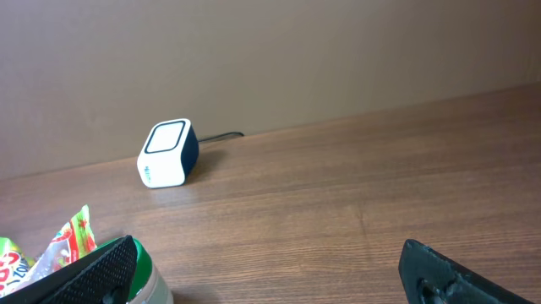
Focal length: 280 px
| tool-frame planar TCP move to the small packet seen at (15,264) | Left 304 mm, then down 189 mm |
| forward TCP travel left to the small packet seen at (15,264) | 167 mm |
